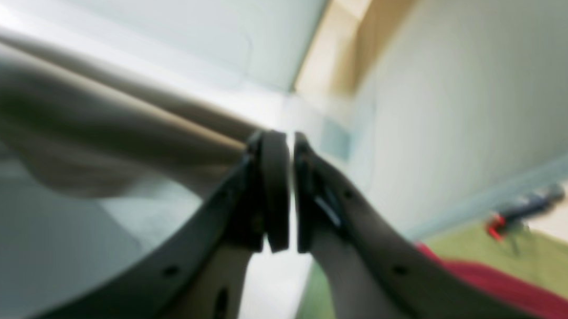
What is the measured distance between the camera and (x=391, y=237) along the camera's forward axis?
6.5 cm

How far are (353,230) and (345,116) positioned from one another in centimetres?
58.0

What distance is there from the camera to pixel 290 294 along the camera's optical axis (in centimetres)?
40.4

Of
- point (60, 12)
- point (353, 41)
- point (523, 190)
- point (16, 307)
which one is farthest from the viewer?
point (353, 41)

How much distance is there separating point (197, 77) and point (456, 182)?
480 mm

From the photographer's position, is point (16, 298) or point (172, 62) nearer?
point (16, 298)

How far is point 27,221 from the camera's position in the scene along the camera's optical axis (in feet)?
1.073

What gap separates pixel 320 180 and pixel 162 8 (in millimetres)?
586

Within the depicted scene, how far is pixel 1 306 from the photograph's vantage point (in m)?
0.292

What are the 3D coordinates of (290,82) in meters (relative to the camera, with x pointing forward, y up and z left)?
(0.625, 0.164, -0.014)

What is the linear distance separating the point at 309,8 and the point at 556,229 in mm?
691

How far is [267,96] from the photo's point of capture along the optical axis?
593mm

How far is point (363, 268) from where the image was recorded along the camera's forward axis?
0.060 metres

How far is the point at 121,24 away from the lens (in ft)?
1.910

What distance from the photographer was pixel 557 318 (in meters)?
0.474

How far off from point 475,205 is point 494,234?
0.391 m

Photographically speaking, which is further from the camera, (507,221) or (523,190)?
(507,221)

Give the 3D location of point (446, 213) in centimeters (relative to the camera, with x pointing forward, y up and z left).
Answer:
(28.0, -5.4, -16.1)

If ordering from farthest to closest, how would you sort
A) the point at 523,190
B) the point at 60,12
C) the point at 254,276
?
1. the point at 60,12
2. the point at 254,276
3. the point at 523,190

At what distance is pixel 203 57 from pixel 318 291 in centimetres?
49.3

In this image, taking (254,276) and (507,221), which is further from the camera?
(507,221)

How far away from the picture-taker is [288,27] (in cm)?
52.4

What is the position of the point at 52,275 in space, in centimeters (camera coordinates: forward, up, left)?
(30.8, -12.6, 25.1)
